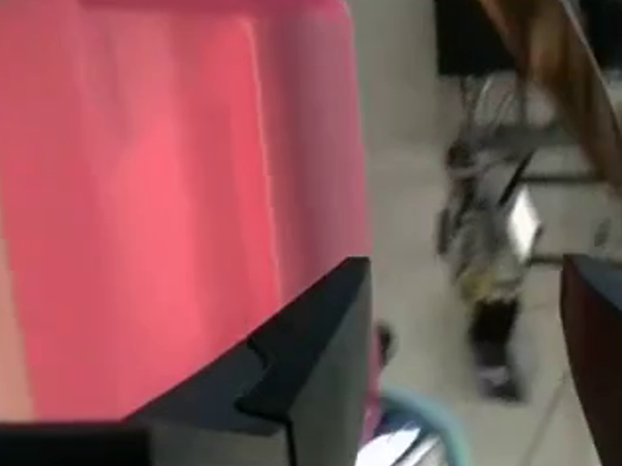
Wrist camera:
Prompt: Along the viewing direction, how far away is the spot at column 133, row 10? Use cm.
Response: 32.3 cm.

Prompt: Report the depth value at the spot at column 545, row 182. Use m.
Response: 3.251 m.

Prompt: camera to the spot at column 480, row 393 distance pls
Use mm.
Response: 3255 mm.

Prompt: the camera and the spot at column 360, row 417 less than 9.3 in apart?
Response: Yes.

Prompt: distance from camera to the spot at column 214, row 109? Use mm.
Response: 377 mm.

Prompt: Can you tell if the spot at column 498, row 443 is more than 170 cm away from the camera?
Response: Yes.

